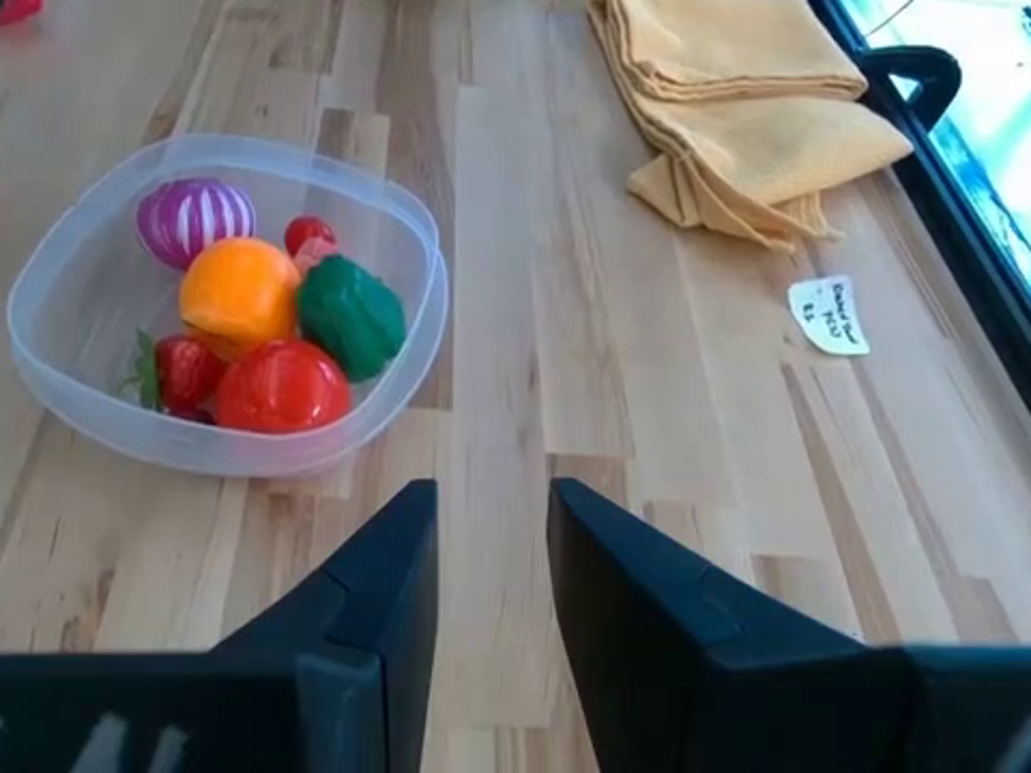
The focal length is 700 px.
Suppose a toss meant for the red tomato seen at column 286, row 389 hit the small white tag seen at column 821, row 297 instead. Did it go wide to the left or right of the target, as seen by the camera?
right

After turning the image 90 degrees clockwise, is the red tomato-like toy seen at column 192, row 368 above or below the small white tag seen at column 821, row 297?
above

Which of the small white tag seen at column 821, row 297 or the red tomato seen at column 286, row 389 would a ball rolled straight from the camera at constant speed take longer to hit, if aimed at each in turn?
the small white tag

